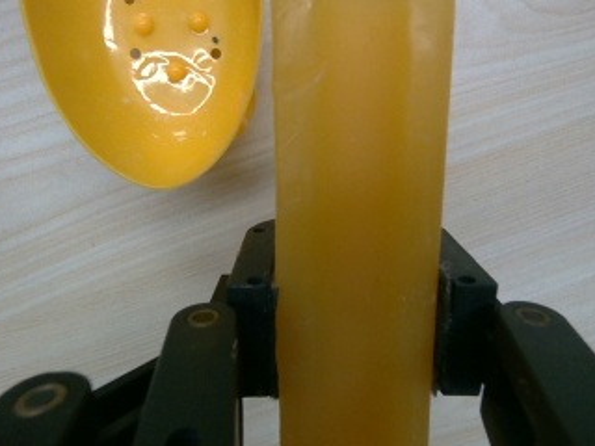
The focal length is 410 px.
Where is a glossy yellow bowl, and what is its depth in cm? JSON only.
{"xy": [147, 62], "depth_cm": 14.8}
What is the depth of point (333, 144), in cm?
6.8
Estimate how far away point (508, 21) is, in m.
0.20
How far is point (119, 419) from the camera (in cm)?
6.4
